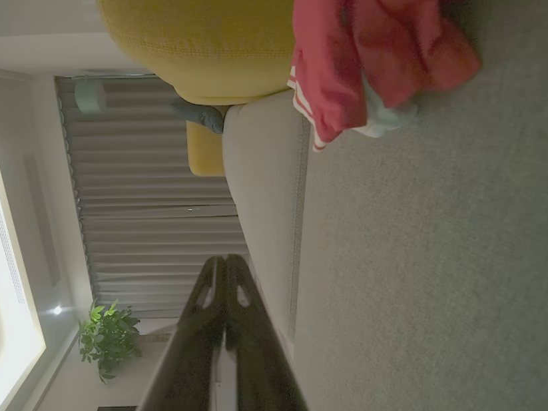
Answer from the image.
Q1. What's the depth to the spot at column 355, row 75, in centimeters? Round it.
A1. 16 cm

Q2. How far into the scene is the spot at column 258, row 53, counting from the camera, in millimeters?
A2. 520 mm

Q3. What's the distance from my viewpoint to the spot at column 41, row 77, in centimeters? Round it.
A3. 317 cm

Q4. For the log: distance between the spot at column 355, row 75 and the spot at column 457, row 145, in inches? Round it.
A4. 2 in

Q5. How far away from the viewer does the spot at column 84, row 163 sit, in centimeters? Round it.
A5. 351 cm

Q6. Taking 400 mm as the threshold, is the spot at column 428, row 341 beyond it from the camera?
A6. no

